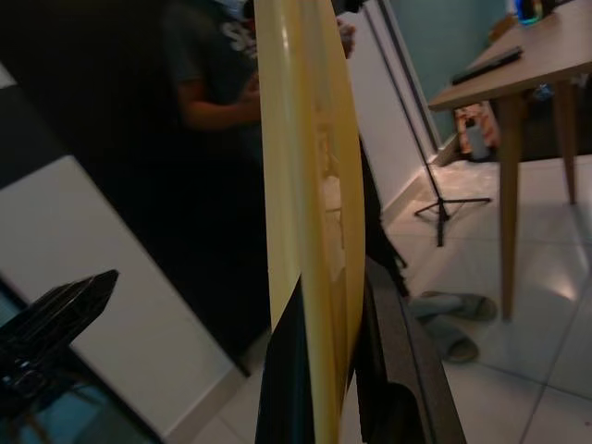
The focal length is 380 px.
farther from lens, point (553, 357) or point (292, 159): point (553, 357)
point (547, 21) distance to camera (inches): 36
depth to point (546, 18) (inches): 37
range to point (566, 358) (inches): 35
